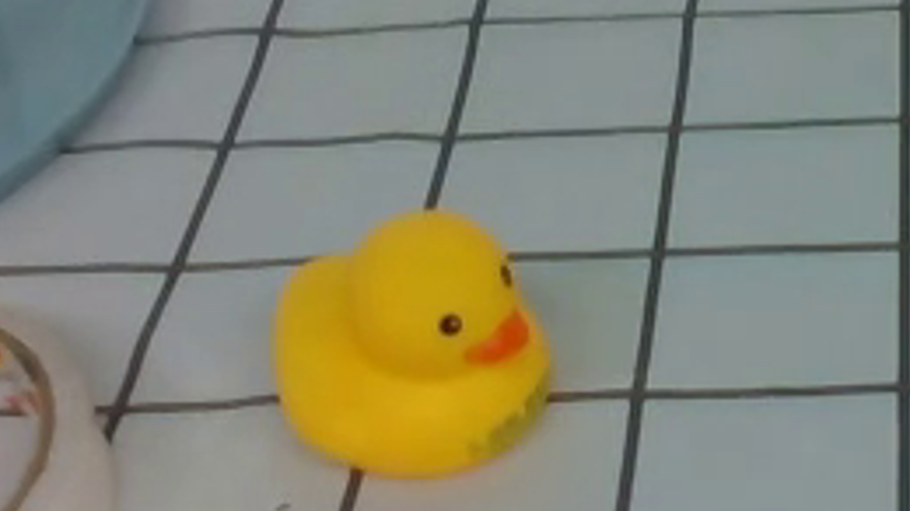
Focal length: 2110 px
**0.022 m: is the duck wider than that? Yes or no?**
yes

